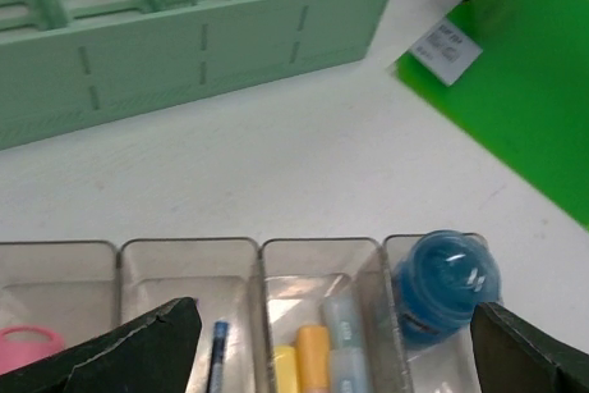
How far should you strafe to line up with the white label at (446, 51) in inches? Answer in a sentence.
Answer:
In the left-right direction, the white label at (446, 51) is displaced from the claw by 3.8 inches right.
Is the pointing axis of your fingers within 2 inches of the blue round container at (450, 273)?
Answer:
no
my fingertips and the pink cap: how far apart in inches? Tell me briefly.
Answer:
Distance from the fingertips to the pink cap: 8.3 inches.
How far forward along the gripper's axis does the white label at (446, 51) sit relative to the gripper's fingertips in inches? Answer in a sentence.
Answer:
For the fingertips to be even with the white label at (446, 51), the arm must advance 15.1 inches.
If the end effector travels 2 inches straight along where it's pointed, does it stop short of the blue round container at (450, 273)?
Answer:
yes
